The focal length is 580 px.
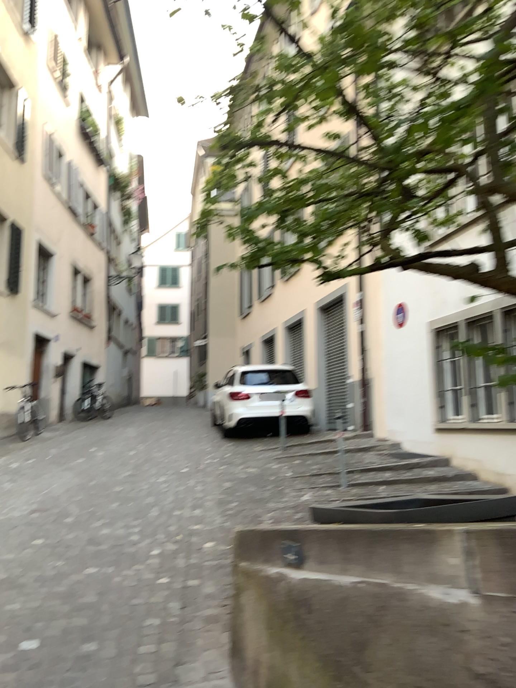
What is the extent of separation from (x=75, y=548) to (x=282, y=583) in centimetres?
251

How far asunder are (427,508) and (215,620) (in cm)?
140

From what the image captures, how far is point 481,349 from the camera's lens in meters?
2.23

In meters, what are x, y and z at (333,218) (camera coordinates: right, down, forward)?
(0.30, -0.50, 2.30)

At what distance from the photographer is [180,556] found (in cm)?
398

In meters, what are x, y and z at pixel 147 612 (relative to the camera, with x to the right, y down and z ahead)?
(-0.60, 1.47, 3.12)

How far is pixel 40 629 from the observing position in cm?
296

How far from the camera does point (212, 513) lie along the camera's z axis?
497cm

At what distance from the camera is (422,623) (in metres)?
1.49

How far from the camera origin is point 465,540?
1378 millimetres

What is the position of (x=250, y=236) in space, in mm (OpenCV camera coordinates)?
(-40, -459, 2500)

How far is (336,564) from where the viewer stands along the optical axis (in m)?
1.86

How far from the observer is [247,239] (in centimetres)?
254

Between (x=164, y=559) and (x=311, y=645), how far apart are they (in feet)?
7.18

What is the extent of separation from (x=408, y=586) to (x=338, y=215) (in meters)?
1.38

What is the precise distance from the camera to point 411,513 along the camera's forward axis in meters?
2.23
